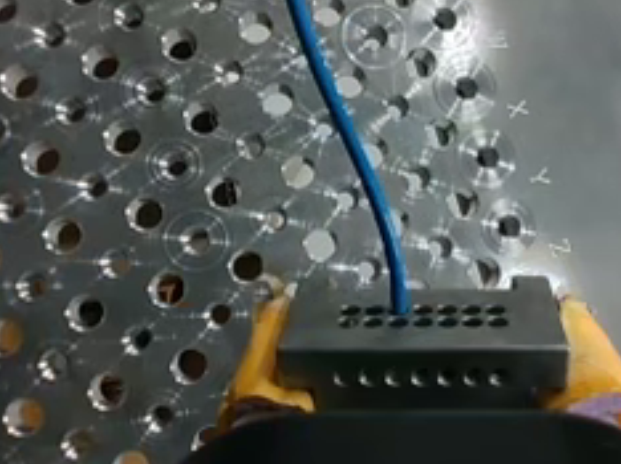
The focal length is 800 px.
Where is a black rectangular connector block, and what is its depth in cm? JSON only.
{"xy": [471, 353], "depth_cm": 10.8}
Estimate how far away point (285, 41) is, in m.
0.212
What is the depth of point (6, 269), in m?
0.196
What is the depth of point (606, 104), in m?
0.225
